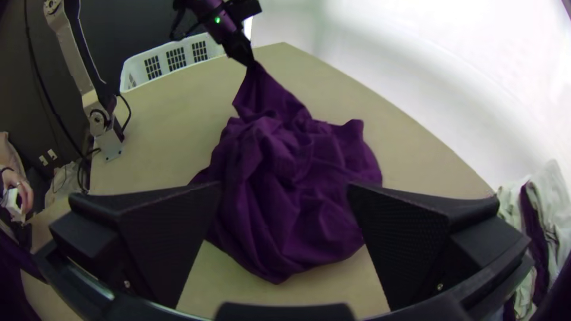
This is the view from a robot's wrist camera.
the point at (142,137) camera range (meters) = 0.388
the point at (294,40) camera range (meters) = 0.812
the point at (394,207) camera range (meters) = 0.064
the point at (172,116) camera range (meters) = 0.441
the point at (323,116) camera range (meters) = 0.449
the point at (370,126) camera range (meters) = 0.434
